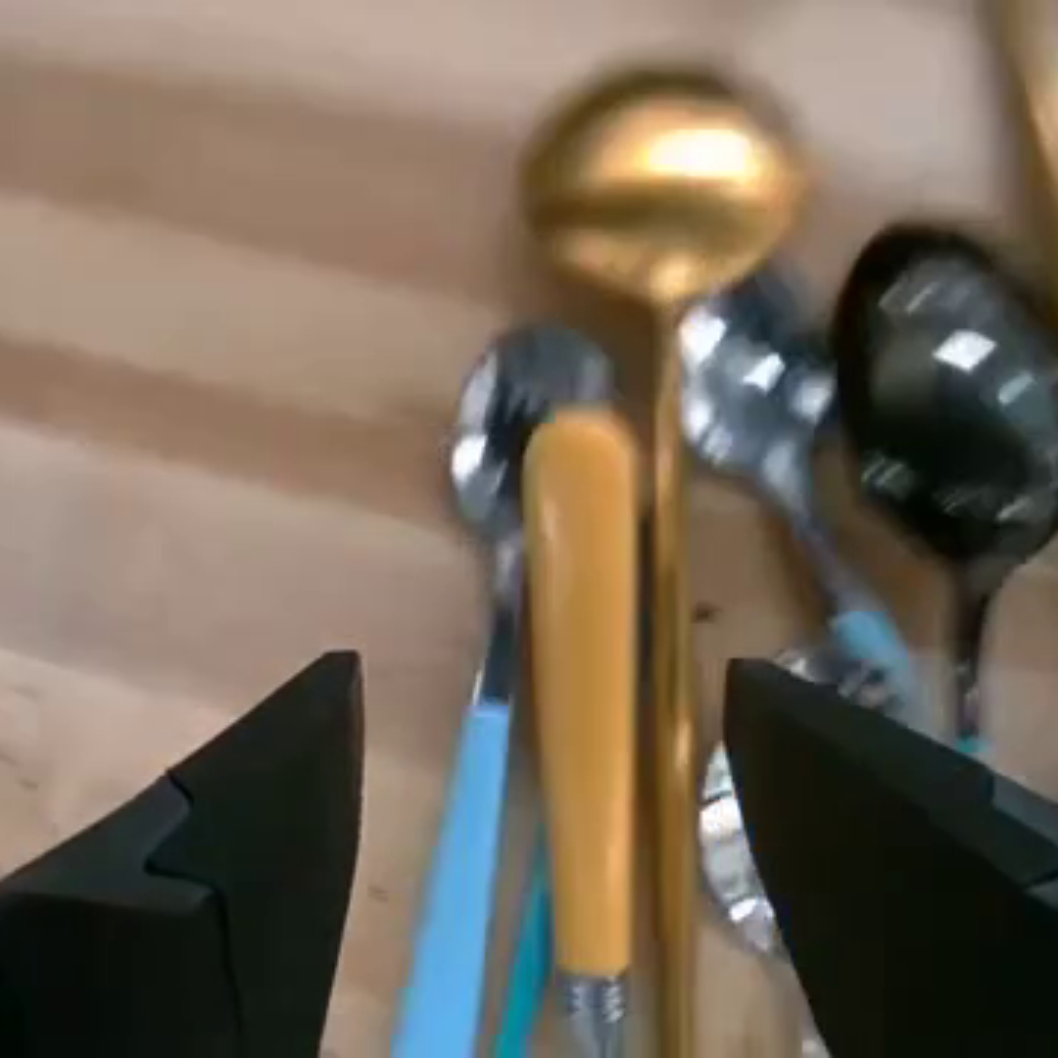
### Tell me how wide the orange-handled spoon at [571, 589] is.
approximately 0.018 m

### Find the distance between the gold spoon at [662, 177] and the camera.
approximately 0.169 m

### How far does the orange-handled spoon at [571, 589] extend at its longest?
approximately 0.102 m

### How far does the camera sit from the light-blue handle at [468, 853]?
approximately 0.175 m

